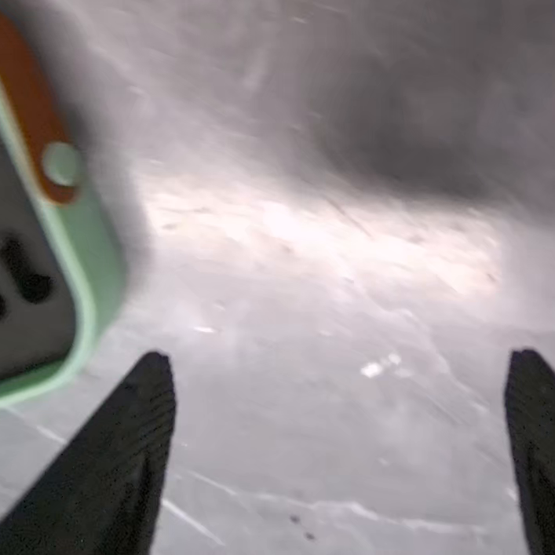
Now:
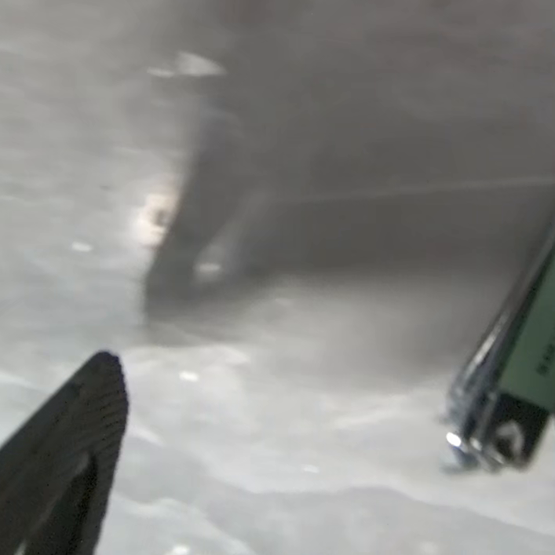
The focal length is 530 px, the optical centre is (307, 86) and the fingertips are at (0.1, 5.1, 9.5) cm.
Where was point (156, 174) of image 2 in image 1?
[526, 62]
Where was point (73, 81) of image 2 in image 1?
out of view
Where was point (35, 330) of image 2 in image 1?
[379, 146]
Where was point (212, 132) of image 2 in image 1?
out of view
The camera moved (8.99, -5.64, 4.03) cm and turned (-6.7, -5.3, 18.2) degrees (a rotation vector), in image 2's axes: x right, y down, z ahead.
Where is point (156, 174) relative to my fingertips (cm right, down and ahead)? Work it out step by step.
Match in image 1: (526, 62)
Lens distortion: small
Corrected for the turn = (526, 62) rotated by (6.7, 5.3, -18.2) degrees = (560, -82)
Parallax in x = 560 - 156 = 404 px
Pixels from centre = 560 - 307 = 253 px
Depth = (focal length * move right - pixels from centre * move ahead) / parallax = (530 * 8.99 - 253 * 4.03) / 404 = (4764.7 - 1019.59) / 404 = 3745.11 / 404 = 9.3 cm
Right of the camera = (x - centre x) * depth / focal length = (156 - 307) * 9.3 / 530 = -2.6 cm
Down from the camera = (y - centre y) * depth / focal length = (174 - 86) * 9.3 / 530 = 1.5 cm
From the fingertips = (right, down, depth) - fingertips = (-2.6, 1.5, 9.3) - (0.1, 5.1, 9.5) = (-2.7, -3.6, -0.2) cm
Is that point where the fingertips would close? no
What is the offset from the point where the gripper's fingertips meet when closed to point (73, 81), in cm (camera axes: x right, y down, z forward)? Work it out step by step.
Match in image 1: out of view, so can't triangulate
Depth ~ 9.0 cm
Right of the camera = (x - centre x) * depth / focal length = (73 - 307) * 9.0 / 530 = -4.0 cm
Down from the camera = (y - centre y) * depth / focal length = (81 - 86) * 9.0 / 530 = -0.1 cm
From the fingertips = (right, down, depth) - fingertips = (-4.0, -0.1, 9.0) - (0.1, 5.1, 9.5) = (-4.1, -5.2, -0.5) cm
Is that point where the fingertips would close? no
